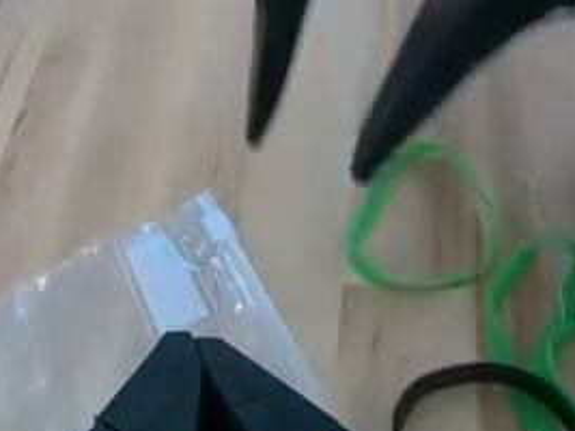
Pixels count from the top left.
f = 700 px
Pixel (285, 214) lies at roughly 29 cm from the camera.
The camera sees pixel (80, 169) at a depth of 32 cm.
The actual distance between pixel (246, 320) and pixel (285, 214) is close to 5 cm.
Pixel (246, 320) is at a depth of 26 cm.
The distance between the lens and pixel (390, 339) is 25 cm.
